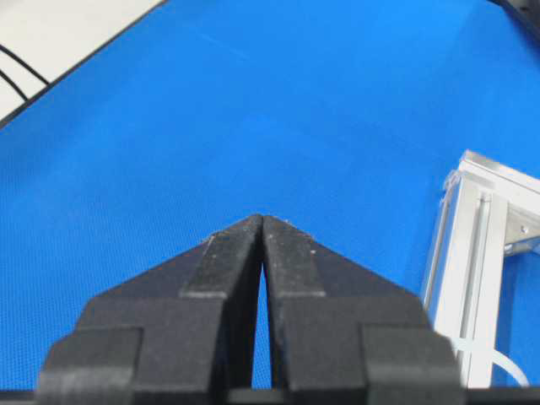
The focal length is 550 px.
Query: Give an estimate of the distance between the point at <445, 291> and the pale strip seen at <507, 364>. Reply in plain English.
Result: The point at <445, 291> and the pale strip seen at <507, 364> are 7.8 cm apart.
Query: Find the distance between the pale strip seen at <507, 364> and the camera. Reply in plain English.
Result: Seen from the camera, the pale strip seen at <507, 364> lies at a depth of 17.8 cm.
Query: Is it more than 17 cm from the camera to the point at <42, 348>?
Result: yes
Query: Compute the depth of the point at <99, 213> in camera coordinates. Reply in plain English.
Result: From where the picture was taken, the point at <99, 213> is about 27.6 cm away.
Query: What's the distance to the point at <445, 291> from the camera position? Reply in plain English.
Result: The point at <445, 291> appears at a camera distance of 25.4 cm.
